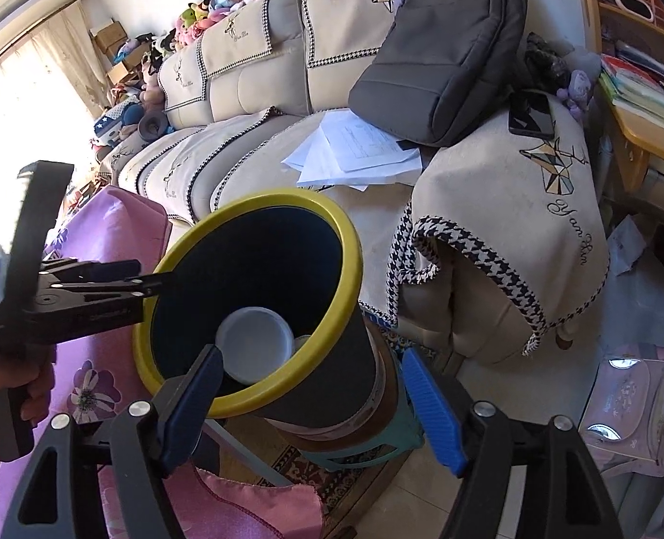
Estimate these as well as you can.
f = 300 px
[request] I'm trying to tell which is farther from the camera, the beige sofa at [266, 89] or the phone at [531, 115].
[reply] Looks like the beige sofa.
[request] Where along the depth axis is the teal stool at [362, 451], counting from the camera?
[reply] The depth is 0.467 m.
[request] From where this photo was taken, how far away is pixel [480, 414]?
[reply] Around 0.069 m.
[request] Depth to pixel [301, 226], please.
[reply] About 0.303 m.
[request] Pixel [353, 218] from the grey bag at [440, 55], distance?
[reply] Somewhere around 0.348 m.
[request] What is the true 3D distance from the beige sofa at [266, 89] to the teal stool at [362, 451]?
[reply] roughly 1.295 m
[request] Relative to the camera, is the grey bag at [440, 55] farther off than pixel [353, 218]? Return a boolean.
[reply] False
